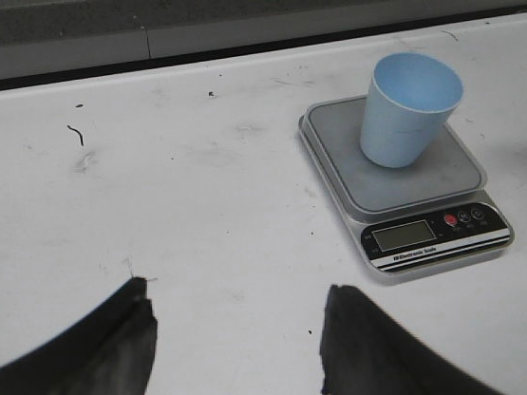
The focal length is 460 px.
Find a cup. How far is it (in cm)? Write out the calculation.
Location: (415, 90)
Opposite edges: (395, 167), (425, 55)
Size in pixels = sqrt((425 - 395)^2 + (167 - 55)^2) = 116 px
Physical size ≈ 10.0 cm
Distance from the camera = focal length * physical size / size in pixels = 460 * 10.0 / 116 = 39.7 cm
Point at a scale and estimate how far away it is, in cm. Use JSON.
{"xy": [420, 218], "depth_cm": 42.7}
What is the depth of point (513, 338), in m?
0.388
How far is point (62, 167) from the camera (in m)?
0.468
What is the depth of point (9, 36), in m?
0.483
